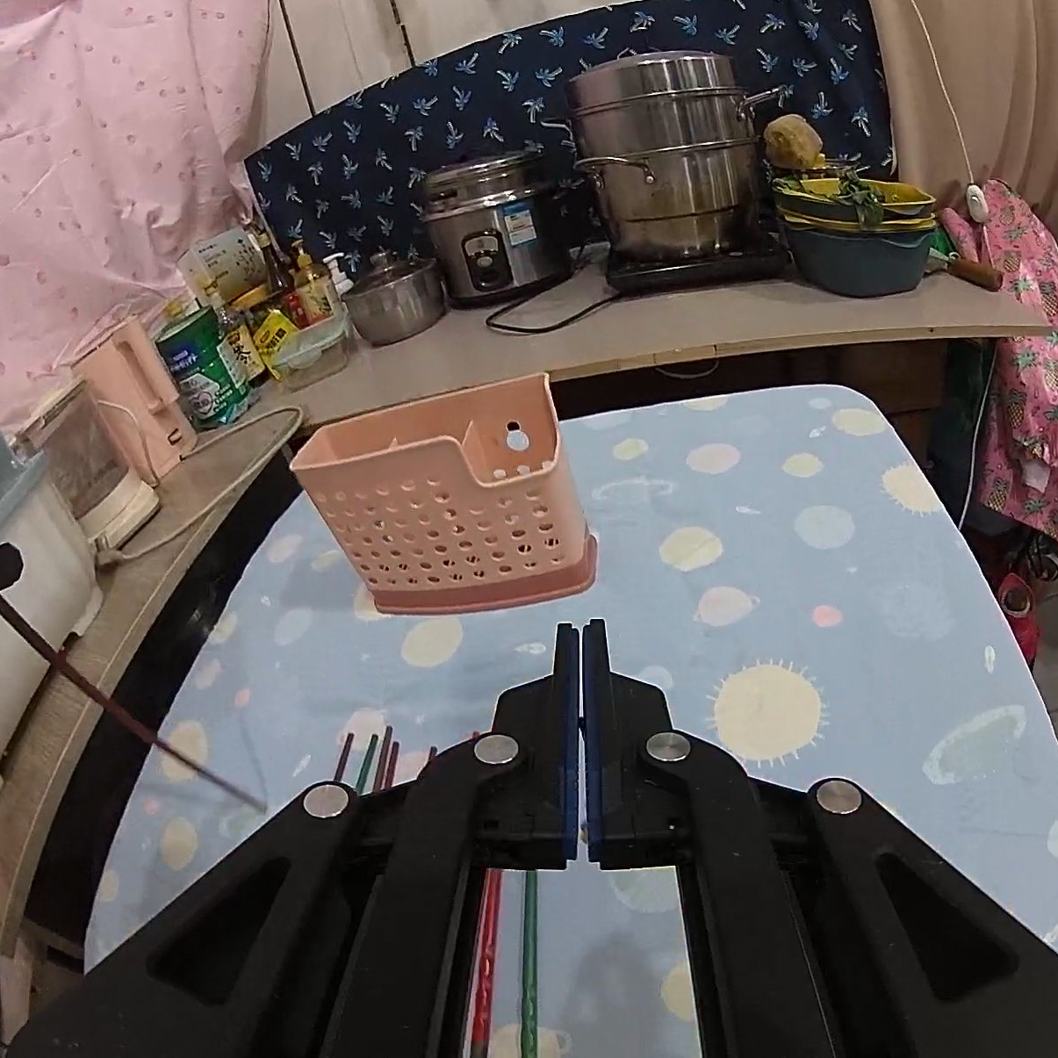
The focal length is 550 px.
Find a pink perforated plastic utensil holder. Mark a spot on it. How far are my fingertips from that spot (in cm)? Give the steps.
Where the fingertips would meet: pixel (586, 656), depth ≈ 12.9 cm
Pink perforated plastic utensil holder: pixel (449, 500), depth ≈ 34.5 cm
Ahead = object depth - fingertip depth = 34.5 - 12.9 = 21.6 cm
Right of the fingertips ≈ -8.7 cm
Down from the fingertips ≈ -4.0 cm
Total distance = √(ahead² + right² + down²) = √(21.6² + (-8.7)² + (-4.0)²) = 23.6 cm
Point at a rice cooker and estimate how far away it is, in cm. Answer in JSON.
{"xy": [488, 212], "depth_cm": 79.7}
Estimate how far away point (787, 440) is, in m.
0.48
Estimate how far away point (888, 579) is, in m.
0.33
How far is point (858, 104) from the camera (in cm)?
72.1
